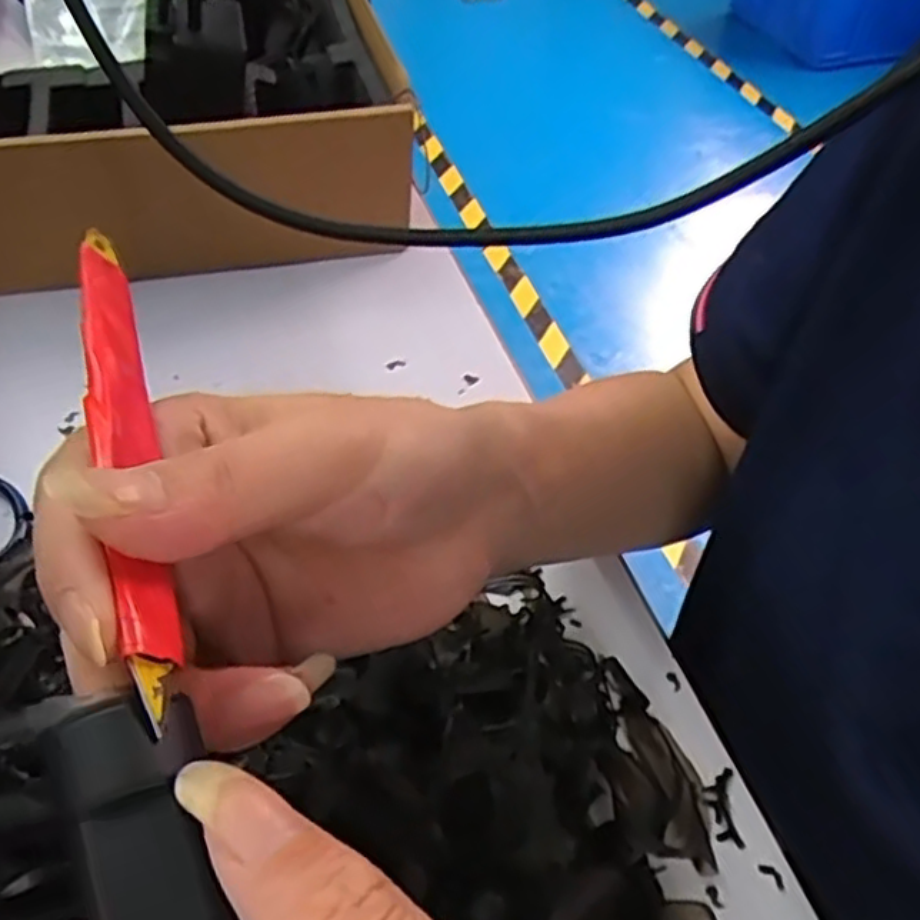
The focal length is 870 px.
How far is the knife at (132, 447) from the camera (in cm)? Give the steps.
Edge pixels: (87, 234), (160, 739)
Real size across the view ≈ 10.0 cm
Size in pixels = √((160 − 87)² + (739 − 234)²) = 510 px
Depth = focal length × real size ÷ size in pixels = 870 × 10.0 ÷ 510 = 17.1 cm
